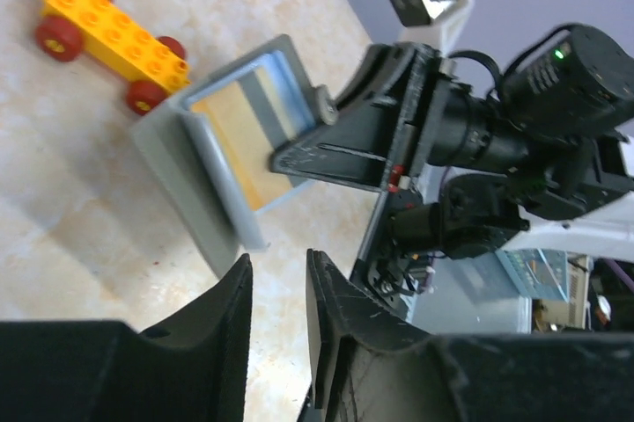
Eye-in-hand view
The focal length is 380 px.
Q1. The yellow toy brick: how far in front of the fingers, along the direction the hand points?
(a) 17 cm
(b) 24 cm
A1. a

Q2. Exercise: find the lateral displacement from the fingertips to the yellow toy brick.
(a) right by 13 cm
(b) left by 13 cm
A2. b

